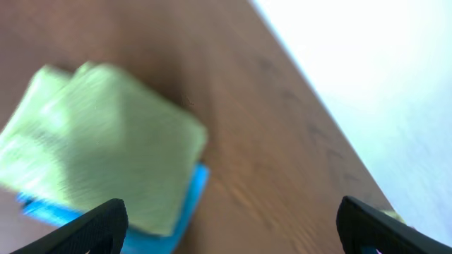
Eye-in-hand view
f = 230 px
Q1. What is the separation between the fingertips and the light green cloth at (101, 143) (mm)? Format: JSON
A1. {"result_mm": 149}

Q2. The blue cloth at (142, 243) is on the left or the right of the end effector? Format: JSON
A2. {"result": "left"}

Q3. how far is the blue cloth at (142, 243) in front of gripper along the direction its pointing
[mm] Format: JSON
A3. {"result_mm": 79}

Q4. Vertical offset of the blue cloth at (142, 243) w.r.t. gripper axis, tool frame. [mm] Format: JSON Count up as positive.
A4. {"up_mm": -128}

